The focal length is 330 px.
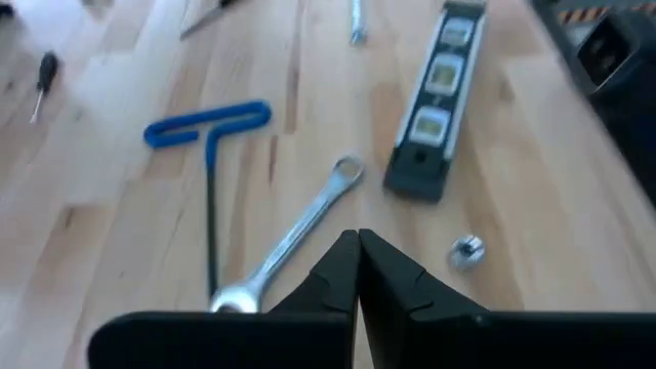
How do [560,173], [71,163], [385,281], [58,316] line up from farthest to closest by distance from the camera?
1. [71,163]
2. [560,173]
3. [58,316]
4. [385,281]

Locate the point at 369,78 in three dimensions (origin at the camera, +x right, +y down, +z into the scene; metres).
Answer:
(0.035, -0.095, 0.291)

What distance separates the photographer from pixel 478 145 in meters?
0.25

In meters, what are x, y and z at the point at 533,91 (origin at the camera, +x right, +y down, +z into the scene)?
(0.166, -0.078, 0.269)

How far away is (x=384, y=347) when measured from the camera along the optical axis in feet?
0.24

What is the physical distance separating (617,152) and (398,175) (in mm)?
160

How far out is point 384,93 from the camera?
0.28 m

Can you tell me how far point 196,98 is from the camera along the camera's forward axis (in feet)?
0.96

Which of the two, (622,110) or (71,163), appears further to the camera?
(71,163)

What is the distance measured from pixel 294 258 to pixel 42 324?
15.7cm

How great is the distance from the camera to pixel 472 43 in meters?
0.28

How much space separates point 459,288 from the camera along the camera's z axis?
19.3 centimetres

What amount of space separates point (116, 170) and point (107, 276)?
0.09 m

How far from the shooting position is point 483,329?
3.6 centimetres

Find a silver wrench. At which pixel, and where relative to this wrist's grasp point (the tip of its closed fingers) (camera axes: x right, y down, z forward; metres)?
[297, 231], offset (-0.031, 0.009, 0.104)

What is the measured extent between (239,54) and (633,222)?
33.8 centimetres

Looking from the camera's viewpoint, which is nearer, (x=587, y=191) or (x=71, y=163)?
(x=587, y=191)

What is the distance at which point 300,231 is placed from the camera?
0.21m

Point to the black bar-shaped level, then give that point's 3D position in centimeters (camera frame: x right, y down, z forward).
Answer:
(433, 99), at (7.9, -6.7, 25.4)
